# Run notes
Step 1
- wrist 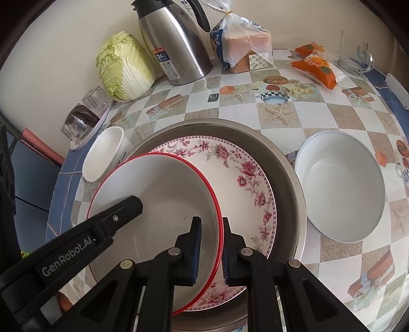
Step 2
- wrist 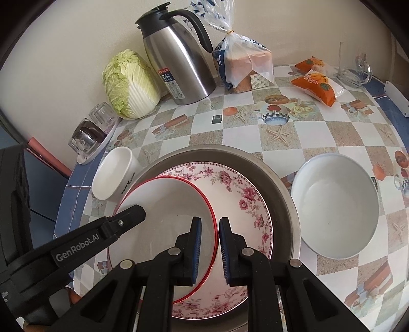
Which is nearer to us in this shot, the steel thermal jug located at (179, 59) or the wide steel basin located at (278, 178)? the wide steel basin
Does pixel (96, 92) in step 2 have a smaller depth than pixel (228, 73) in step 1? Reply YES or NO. NO
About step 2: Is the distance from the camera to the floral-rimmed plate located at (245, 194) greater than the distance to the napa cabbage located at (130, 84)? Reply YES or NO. NO
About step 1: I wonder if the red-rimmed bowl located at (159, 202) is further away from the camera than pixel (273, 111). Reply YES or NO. NO
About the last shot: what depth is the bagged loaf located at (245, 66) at approx. 24.6 cm
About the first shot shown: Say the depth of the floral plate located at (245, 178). approx. 15.0 cm
